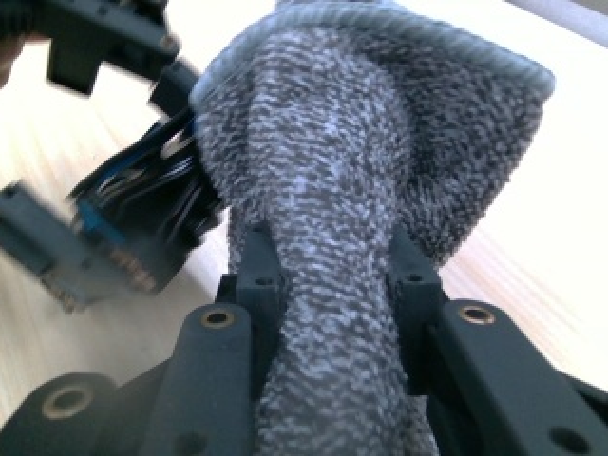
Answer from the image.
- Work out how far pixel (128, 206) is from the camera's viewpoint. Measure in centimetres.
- ~13.2 cm.
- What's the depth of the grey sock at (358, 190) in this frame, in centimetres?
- ~8.3 cm.
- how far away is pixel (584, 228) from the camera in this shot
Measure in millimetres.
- ~255 mm.
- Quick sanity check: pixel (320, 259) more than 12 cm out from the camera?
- No.
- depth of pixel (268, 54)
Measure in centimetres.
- ~8.3 cm.
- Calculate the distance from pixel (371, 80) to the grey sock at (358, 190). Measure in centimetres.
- ~2.4 cm.
